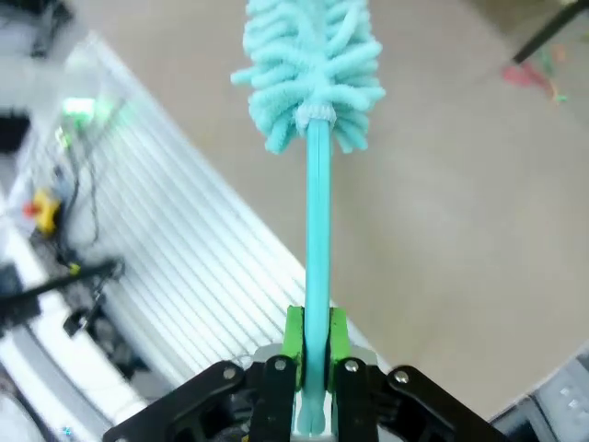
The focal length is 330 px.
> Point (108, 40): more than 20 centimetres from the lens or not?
Yep
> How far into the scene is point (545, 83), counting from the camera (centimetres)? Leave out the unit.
30.7
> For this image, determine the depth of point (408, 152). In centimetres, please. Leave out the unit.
36.7
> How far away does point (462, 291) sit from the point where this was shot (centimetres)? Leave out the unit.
37.6
